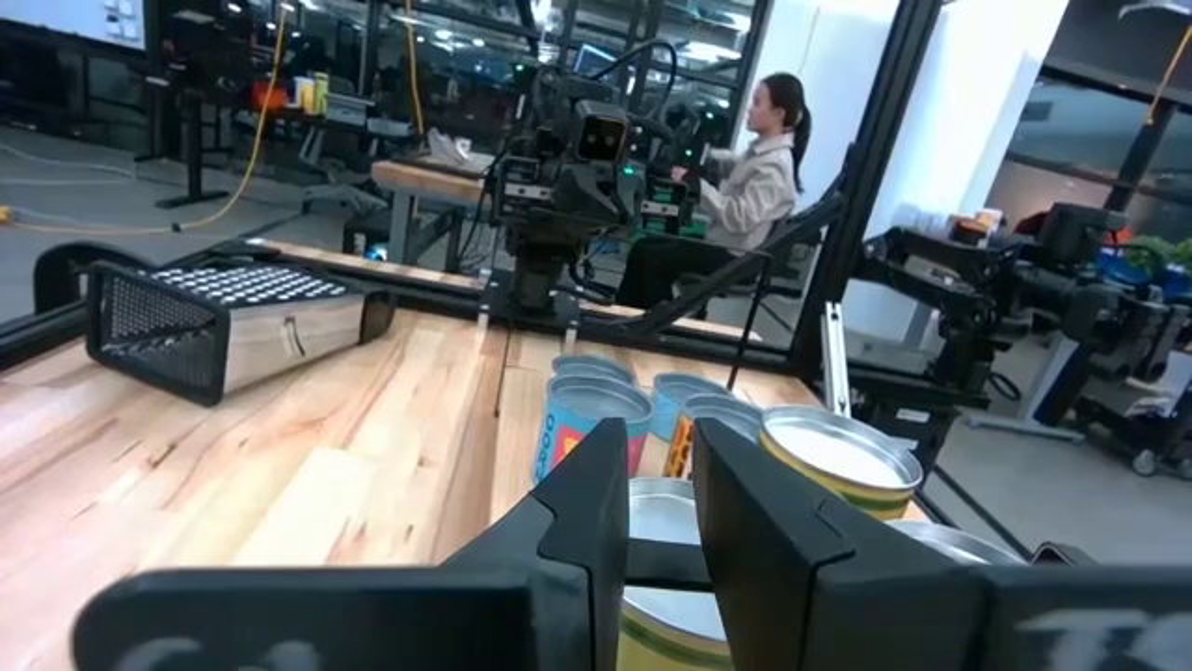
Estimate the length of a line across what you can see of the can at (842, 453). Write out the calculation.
True size: about 6.6 cm
Edge pixels: (769, 410), (911, 494)
Size in the image = sqrt((911 - 769)^2 + (494 - 410)^2) = 165 px
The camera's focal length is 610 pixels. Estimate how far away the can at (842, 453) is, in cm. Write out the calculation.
Distance from the camera = focal length * true size / size in the image = 610 * 6.6 / 165 = 24.4 cm
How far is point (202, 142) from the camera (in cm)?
373.9
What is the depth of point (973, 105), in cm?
329.0
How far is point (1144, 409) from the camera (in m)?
3.255
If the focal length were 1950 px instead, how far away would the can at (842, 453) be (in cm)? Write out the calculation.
Distance from the camera = focal length * true size / size in the image = 1950 * 6.6 / 165 = 78.0 cm
